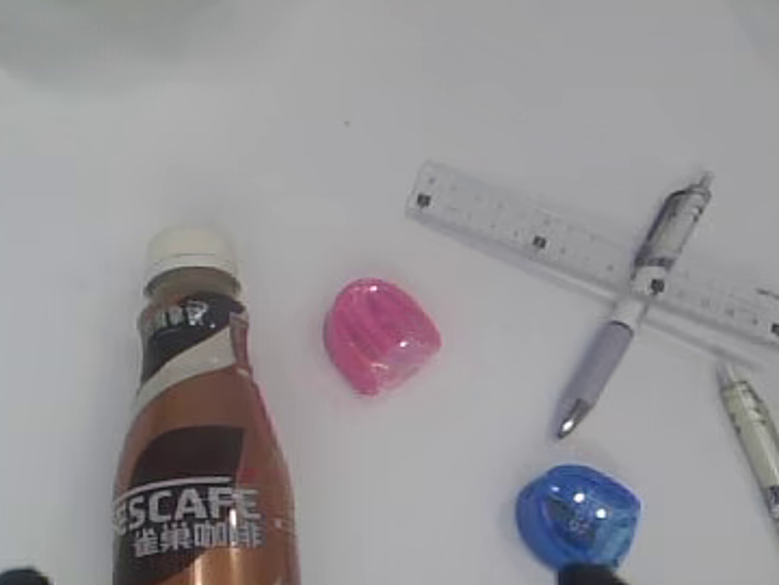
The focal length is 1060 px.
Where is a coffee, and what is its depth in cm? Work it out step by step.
Position in the image: (208, 529)
Endpoints: (115, 486), (291, 486)
Apparent span = 291 - 115 = 176 px
Actual span ≈ 5.4 cm
Depth = focal length × actual span / apparent span = 1060 × 5.4 / 176 = 32.5 cm
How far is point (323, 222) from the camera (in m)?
0.422
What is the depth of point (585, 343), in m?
0.425
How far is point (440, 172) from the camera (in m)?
0.441
